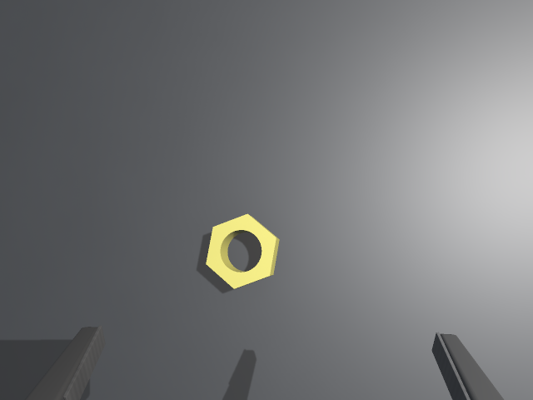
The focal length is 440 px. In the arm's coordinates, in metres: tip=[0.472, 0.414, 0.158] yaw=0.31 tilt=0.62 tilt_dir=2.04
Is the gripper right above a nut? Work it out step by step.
Nut: at (221, 247)
Going straight down, the gripper lands at: (296, 296)
Error right in the picture: about -0.044 m
Error up in the picture: about 0.029 m
Picture right, in the arm's axes = (cos(yaw), sin(yaw)) = (cos(0.31), sin(0.31)) = (0.952, 0.305)
Picture up, in the arm's axes = (-sin(yaw), cos(yaw)) = (-0.305, 0.952)
Move = error right * picture right + error up * picture up = -0.044 * (0.952, 0.305) + 0.029 * (-0.305, 0.952) = (-0.051, 0.014) m
New position = tip + move = (0.472, 0.414) + (-0.051, 0.014) = (0.421, 0.428) m
Distance to move = sqrt((-0.051)^2 + 0.014^2) = 0.053 m
Lined up (within 0.02 m)? 0.053 >= 0.02, so no
